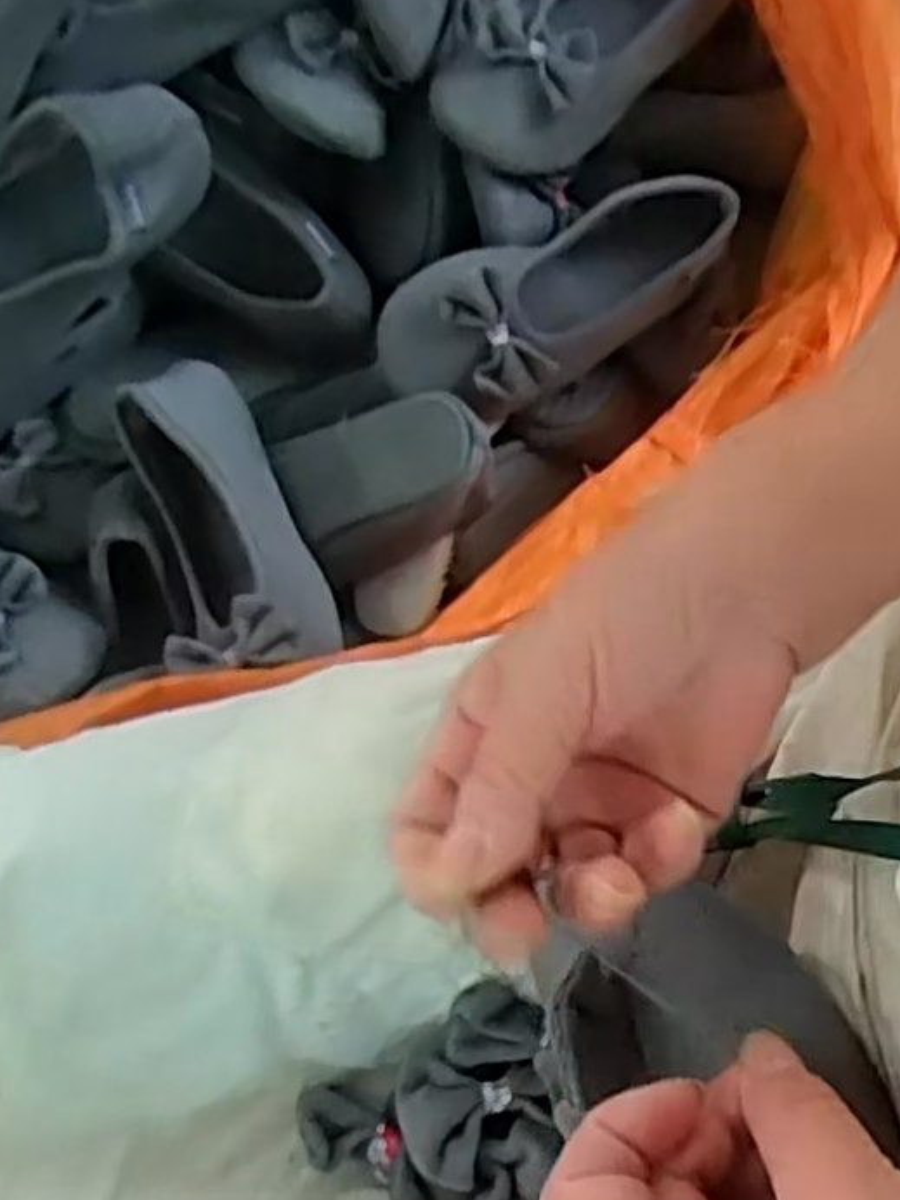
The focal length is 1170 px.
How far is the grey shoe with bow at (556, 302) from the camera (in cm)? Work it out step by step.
Edge pixels: (388, 387), (736, 195)
True size ~ 24.3 cm
Apparent size = sqrt((736 - 388)**2 + (387 - 195)**2) = 397 px
Distance from the camera = focal length * true size / apparent size = 1170 * 24.3 / 397 = 71.6 cm
